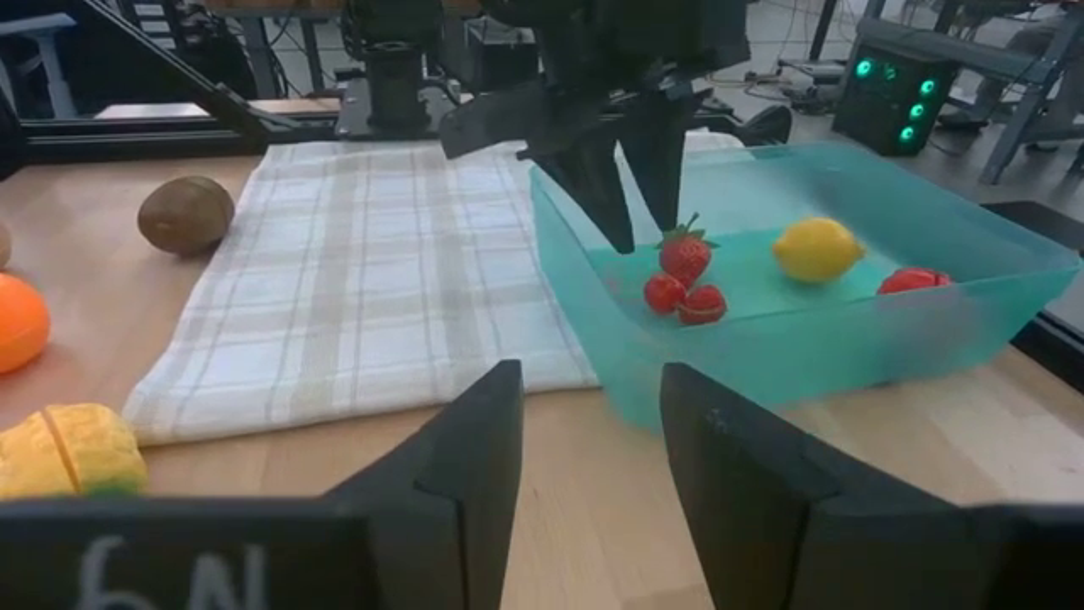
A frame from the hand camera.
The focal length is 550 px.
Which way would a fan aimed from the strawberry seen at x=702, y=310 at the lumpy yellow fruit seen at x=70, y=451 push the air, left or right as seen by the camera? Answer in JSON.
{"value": "left"}

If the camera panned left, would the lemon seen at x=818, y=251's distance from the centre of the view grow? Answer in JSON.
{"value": "yes"}

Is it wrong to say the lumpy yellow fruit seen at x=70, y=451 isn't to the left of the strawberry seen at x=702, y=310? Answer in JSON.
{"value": "yes"}

